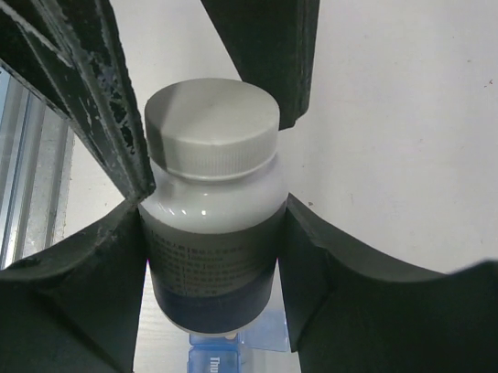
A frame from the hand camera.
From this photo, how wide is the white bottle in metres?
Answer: 0.044 metres.
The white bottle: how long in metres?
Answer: 0.091 metres.
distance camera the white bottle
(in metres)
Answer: 0.098 metres.
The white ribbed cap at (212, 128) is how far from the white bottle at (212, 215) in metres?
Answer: 0.024 metres.
